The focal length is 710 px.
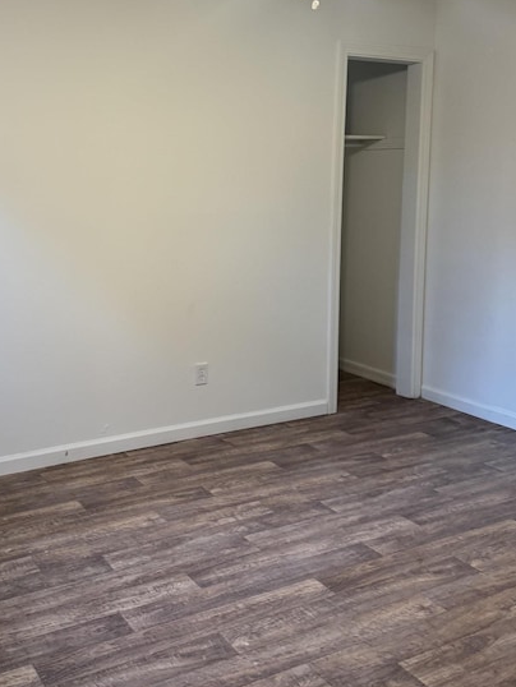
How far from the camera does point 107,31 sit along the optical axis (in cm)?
337

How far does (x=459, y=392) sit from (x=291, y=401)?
1.12 m

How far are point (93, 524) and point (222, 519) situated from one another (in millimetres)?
564

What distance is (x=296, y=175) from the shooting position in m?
4.16

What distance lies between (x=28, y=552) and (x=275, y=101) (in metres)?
2.70

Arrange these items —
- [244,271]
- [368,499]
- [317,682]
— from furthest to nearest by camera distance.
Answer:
[244,271]
[368,499]
[317,682]

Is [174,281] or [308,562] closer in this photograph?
[308,562]

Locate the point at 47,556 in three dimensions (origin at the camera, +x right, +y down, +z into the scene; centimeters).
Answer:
(-84, 84, 283)

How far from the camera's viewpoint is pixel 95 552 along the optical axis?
2.87 meters

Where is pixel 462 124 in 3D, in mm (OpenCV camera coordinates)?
(1278, -1377, 4441)

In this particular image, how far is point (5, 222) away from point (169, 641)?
79.8 inches

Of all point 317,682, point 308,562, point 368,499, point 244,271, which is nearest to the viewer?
point 317,682

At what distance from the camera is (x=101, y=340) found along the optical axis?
3.68 m

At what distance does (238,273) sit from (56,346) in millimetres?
1133

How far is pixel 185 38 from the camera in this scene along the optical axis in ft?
11.8

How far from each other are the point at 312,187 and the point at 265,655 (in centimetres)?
273

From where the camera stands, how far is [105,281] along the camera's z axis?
11.9 feet

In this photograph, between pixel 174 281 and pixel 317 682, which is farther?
pixel 174 281

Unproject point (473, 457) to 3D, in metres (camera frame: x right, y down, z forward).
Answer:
(1.15, 0.60, 3.97)

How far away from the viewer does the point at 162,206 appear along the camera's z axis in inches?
147

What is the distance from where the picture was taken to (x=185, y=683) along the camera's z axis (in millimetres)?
2180

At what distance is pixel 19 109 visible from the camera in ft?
10.6
